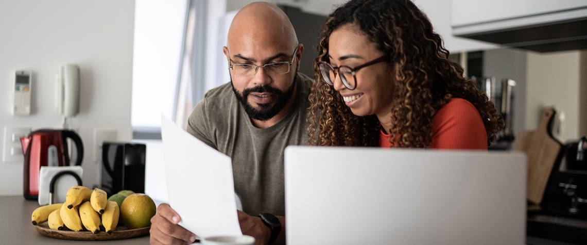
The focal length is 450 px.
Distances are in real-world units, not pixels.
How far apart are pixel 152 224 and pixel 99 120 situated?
1.26 metres

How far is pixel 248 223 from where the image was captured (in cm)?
103

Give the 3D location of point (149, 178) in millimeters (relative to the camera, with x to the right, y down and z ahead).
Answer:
(-1004, 390, 3121)

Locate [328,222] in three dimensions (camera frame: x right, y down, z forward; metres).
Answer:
(0.05, 0.14, 0.63)

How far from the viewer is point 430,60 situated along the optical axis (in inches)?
43.7

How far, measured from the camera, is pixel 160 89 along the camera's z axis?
4047mm

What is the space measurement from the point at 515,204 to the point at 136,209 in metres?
0.96

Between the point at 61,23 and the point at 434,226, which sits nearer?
the point at 434,226

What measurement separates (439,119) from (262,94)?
64 cm

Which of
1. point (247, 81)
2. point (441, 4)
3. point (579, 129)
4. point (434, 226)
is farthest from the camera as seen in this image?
point (441, 4)

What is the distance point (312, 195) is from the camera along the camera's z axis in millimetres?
619

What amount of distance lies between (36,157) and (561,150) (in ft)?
7.66

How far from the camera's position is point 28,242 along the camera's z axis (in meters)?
1.14

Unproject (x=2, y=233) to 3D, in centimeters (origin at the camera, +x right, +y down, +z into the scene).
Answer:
(-80, 30, 123)

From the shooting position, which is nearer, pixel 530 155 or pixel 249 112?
pixel 249 112

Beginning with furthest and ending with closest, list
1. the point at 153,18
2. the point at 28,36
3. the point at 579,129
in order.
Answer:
1. the point at 153,18
2. the point at 579,129
3. the point at 28,36

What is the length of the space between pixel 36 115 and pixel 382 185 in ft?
6.21

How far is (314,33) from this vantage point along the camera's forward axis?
10.6ft

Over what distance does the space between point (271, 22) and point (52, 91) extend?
1.16m

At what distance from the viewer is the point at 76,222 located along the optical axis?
115 cm

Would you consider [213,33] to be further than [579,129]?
Yes

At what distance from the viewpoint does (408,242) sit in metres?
0.62

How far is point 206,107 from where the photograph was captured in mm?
1688
